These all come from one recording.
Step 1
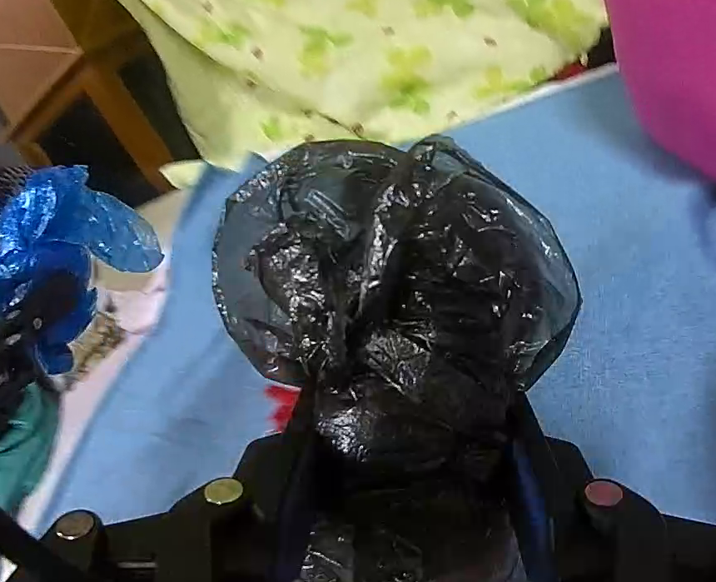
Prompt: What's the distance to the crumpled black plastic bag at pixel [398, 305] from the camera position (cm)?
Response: About 9.9 cm from the camera.

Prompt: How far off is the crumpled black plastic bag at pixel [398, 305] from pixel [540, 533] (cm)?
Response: ~5.0 cm

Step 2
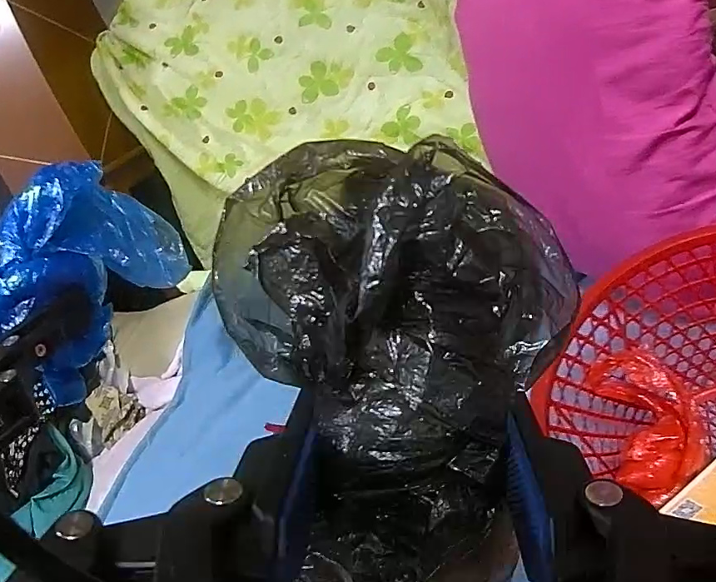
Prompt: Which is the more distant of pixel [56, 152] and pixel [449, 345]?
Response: Farther: pixel [56, 152]

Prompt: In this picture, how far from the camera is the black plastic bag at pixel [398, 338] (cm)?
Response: Roughly 10.0 cm from the viewpoint.

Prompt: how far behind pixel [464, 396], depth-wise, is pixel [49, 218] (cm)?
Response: Something like 9.6 cm.

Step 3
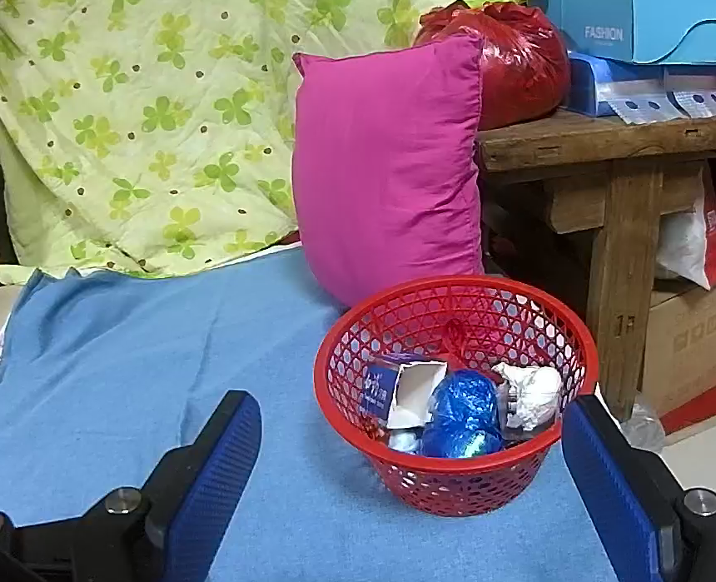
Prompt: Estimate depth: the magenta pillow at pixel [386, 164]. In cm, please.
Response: It's roughly 55.0 cm from the lens.

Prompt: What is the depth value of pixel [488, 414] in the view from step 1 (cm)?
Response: Looks like 9.7 cm.

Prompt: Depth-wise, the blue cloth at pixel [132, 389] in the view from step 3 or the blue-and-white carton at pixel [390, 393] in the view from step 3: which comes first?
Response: The nearer one is the blue-and-white carton.

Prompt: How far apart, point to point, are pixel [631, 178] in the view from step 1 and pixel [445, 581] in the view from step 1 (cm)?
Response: Around 41.1 cm.

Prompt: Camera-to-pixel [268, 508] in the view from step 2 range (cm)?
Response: About 8.0 cm from the camera.

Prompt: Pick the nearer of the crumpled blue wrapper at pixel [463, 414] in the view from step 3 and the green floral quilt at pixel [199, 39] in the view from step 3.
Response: The nearer one is the crumpled blue wrapper.

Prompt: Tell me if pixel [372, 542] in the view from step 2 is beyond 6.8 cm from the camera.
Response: Yes

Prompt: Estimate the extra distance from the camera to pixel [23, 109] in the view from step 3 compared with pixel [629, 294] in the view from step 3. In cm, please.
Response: Estimated 39.4 cm.

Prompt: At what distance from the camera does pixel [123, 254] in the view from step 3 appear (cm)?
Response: Looks like 115.6 cm.

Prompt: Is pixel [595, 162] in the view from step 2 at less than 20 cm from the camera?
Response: No

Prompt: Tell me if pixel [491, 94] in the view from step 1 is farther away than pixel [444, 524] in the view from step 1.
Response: Yes

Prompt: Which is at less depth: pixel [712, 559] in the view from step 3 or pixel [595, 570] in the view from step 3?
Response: Pixel [712, 559] in the view from step 3 is nearer.

